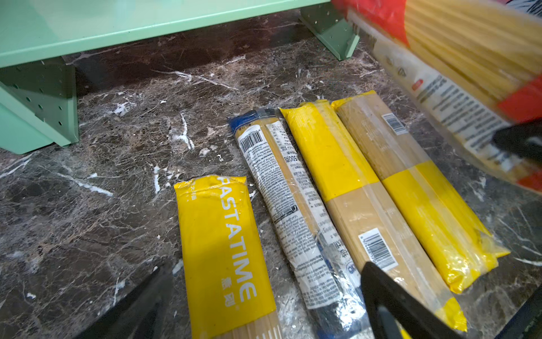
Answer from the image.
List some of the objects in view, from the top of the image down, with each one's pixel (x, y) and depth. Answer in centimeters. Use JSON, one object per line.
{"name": "yellow pasta package", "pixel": [370, 226], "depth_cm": 21.8}
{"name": "yellow pasta package", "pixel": [459, 246], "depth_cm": 21.4}
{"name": "yellow pasta package", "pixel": [229, 293], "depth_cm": 17.7}

